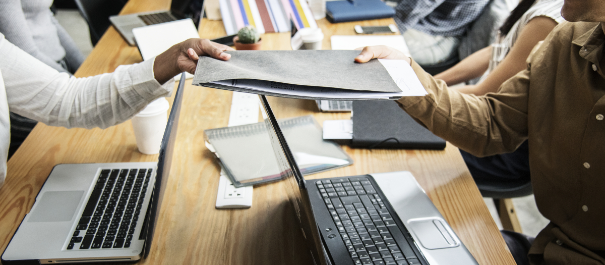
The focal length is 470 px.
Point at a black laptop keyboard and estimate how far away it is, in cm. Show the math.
Pixel: (112, 210)
Edge pixels: (85, 249), (140, 169)
Span in the image = sqrt((140 - 85)^2 + (249 - 169)^2) = 97 px
True span ≈ 16.0 cm
Distance from the camera = focal length * true span / span in the image = 470 * 16.0 / 97 = 77.5 cm
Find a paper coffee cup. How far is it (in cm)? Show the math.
Pixel: (150, 125)
Edge pixels: (142, 153), (159, 98)
Span in the image = sqrt((159 - 142)^2 + (153 - 98)^2) = 58 px
True span ≈ 11.1 cm
Distance from the camera = focal length * true span / span in the image = 470 * 11.1 / 58 = 89.9 cm
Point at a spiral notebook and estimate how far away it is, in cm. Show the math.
Pixel: (260, 155)
Edge pixels: (211, 151), (342, 149)
Span in the image = sqrt((342 - 211)^2 + (151 - 149)^2) = 131 px
True span ≈ 26.3 cm
Distance from the camera = focal length * true span / span in the image = 470 * 26.3 / 131 = 94.4 cm
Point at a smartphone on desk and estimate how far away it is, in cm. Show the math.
Pixel: (375, 29)
Edge pixels: (355, 30), (396, 29)
Span in the image = sqrt((396 - 355)^2 + (30 - 29)^2) = 41 px
True span ≈ 13.5 cm
Distance from the camera = focal length * true span / span in the image = 470 * 13.5 / 41 = 154.8 cm
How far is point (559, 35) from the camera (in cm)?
90.9
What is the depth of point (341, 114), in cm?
107.4
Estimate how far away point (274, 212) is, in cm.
81.6
